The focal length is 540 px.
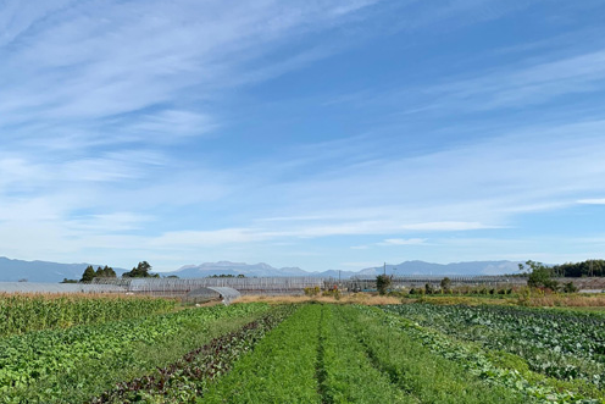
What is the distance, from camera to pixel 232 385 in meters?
13.4

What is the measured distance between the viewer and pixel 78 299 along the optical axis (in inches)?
1519

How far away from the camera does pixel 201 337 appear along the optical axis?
76.9 ft

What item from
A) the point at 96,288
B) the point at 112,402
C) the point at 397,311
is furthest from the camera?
the point at 96,288

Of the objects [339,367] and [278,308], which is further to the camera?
[278,308]

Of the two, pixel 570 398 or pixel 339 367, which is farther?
pixel 339 367

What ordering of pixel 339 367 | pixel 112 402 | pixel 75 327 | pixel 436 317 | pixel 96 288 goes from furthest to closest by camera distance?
pixel 96 288, pixel 436 317, pixel 75 327, pixel 339 367, pixel 112 402

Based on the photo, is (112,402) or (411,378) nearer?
(112,402)

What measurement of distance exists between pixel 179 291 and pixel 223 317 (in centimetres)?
4567

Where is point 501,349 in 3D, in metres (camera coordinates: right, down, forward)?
(7.51, 5.57, 20.12)

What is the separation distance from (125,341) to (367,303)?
41.4 meters

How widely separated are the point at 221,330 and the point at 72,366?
35.8 feet

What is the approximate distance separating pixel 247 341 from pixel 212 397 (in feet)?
28.5

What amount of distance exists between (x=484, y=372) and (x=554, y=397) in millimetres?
3026

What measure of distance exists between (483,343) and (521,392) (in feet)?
34.2

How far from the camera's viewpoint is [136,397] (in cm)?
1095

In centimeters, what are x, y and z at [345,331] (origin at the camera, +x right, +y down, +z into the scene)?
(203, 606, 2506)

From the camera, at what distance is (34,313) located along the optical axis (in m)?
29.6

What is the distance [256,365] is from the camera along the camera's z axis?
15.9 metres

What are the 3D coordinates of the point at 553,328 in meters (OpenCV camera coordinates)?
(13.08, 6.64, 27.89)

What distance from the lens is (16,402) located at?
1156cm

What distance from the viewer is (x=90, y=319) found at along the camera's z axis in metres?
36.1

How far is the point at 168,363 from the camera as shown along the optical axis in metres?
16.4
